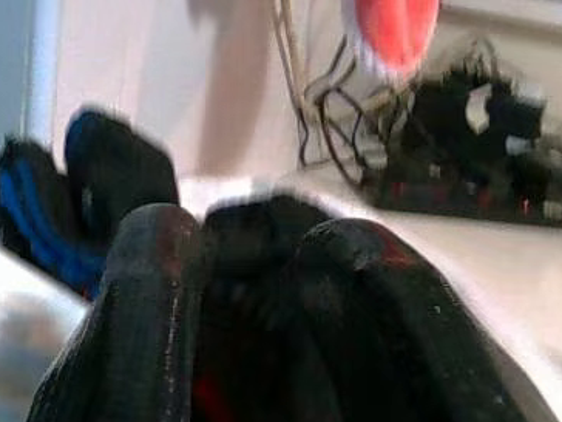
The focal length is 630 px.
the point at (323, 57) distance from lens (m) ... 0.60
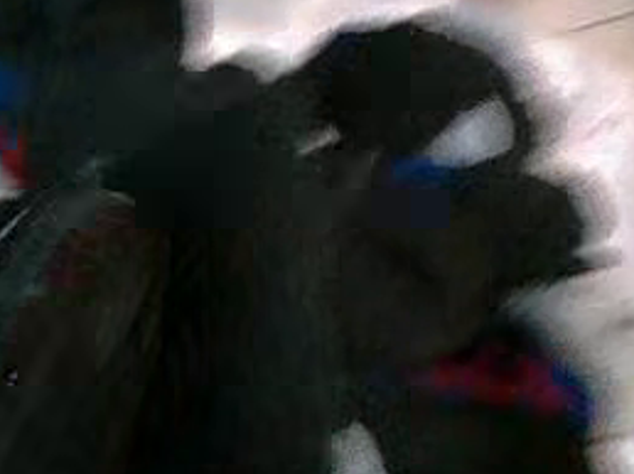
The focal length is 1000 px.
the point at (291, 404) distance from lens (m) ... 0.10
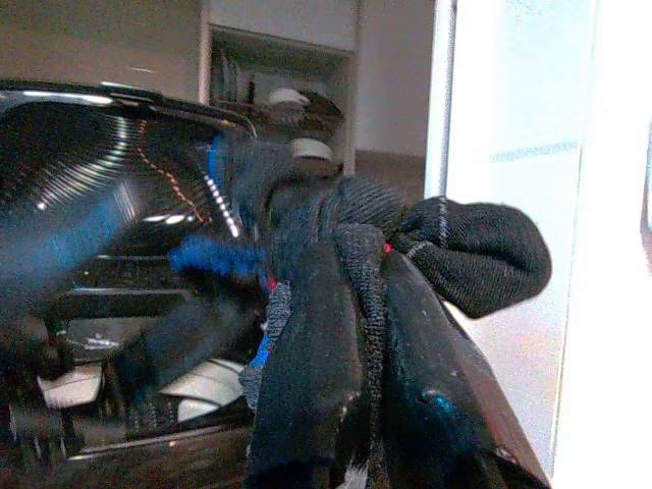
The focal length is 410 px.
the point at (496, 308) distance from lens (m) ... 0.09
